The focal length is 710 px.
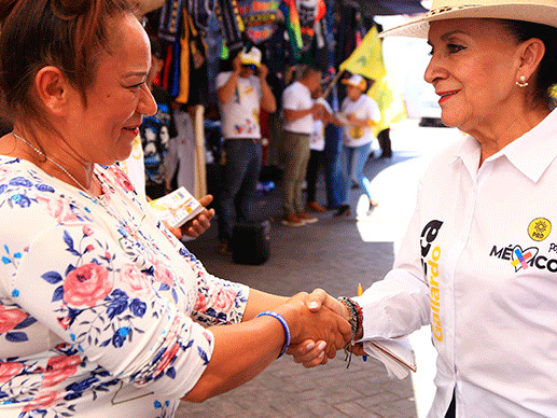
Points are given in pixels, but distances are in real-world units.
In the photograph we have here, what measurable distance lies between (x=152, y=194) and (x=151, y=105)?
150 inches

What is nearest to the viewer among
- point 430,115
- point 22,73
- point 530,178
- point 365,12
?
point 22,73

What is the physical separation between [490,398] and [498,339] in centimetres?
18

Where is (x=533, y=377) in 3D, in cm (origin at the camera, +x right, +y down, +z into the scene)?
(68, 45, 187)

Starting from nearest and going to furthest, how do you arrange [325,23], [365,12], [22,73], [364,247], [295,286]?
[22,73] → [295,286] → [364,247] → [325,23] → [365,12]

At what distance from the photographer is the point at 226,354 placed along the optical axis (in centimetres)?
167

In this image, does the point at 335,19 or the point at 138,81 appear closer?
the point at 138,81

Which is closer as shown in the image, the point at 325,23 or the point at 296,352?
the point at 296,352

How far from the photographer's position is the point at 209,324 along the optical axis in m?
2.23

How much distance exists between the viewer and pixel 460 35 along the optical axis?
2.09 m

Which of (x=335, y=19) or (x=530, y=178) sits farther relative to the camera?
(x=335, y=19)

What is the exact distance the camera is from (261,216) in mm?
11010

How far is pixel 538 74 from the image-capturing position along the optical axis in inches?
81.8

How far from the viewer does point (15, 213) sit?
146 cm

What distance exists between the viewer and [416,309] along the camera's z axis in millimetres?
2324

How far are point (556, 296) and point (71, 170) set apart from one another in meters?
1.26

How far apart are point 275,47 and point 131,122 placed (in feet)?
26.7

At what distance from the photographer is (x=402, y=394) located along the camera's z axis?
178 inches

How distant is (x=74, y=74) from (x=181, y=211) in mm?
2051

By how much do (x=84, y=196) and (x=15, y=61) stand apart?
34 centimetres

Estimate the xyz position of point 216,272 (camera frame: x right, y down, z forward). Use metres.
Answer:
(-0.66, 0.67, 7.58)

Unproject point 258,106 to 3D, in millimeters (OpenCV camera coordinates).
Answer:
(-249, -1262, 8683)

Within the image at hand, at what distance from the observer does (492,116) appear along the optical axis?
2.11m
